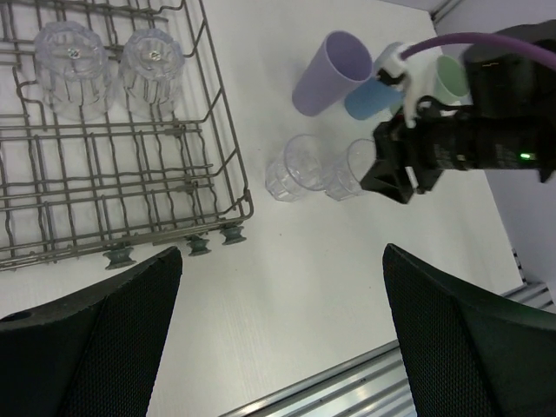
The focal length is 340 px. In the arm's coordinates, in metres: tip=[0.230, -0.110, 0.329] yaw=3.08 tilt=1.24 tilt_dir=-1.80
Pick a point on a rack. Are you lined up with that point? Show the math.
Rack: pixel (116, 182)
Going straight down, the gripper lands at: (172, 298)
Offset right in the image: about -0.083 m
Offset up in the image: about 0.140 m
Image right, in the arm's axes = (cos(yaw), sin(yaw)) = (cos(3.08), sin(3.08)) = (-0.998, 0.062)
Image up, in the arm's axes = (-sin(yaw), cos(yaw)) = (-0.062, -0.998)
Move = offset right * image right + offset up * image up = -0.083 * (-0.998, 0.062) + 0.140 * (-0.062, -0.998) = (0.074, -0.145) m
Target = tip + move = (0.230, -0.110) + (0.074, -0.145) = (0.304, -0.255) m
Length of the move = sqrt(0.074^2 + (-0.145)^2) = 0.163 m
Lined up (within 0.02 m)? 0.163 >= 0.02, so no
